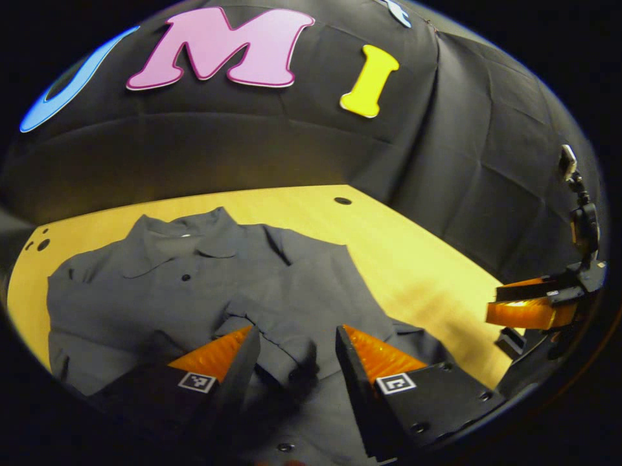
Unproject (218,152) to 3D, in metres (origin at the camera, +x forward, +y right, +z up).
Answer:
(0.405, -0.207, 0.210)

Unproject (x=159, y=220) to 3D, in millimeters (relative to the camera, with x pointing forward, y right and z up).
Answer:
(311, -282, 29)

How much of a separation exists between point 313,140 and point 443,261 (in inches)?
17.89

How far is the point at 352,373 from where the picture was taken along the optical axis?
79 mm

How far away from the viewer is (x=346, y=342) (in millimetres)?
112

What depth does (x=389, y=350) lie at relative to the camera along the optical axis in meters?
0.094

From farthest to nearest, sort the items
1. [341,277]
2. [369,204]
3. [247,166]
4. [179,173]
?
[369,204], [247,166], [179,173], [341,277]

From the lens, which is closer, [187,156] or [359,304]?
[359,304]

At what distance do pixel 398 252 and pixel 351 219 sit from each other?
5.65 inches

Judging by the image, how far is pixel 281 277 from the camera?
0.261m

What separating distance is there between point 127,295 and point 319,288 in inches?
10.31

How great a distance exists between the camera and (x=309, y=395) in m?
0.123

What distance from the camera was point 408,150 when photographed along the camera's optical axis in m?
0.654

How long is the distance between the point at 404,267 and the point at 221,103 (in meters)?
0.511

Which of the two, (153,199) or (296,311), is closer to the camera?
(296,311)

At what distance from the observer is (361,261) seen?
341 mm

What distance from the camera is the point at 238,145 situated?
0.417m

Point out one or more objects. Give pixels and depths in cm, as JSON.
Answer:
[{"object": "wooden table", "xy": [416, 259], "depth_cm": 37.3}, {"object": "dark grey collared shirt", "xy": [176, 285], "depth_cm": 21.8}]
